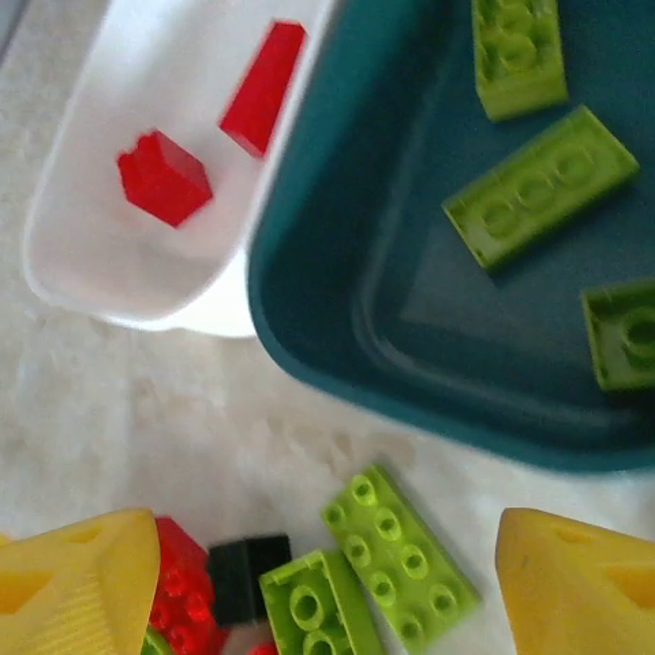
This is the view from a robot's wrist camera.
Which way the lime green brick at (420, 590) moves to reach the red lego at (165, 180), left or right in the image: left.
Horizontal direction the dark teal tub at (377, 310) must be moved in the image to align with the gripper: left.
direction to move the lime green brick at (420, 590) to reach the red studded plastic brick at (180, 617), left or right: left
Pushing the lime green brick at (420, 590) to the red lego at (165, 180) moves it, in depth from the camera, farther
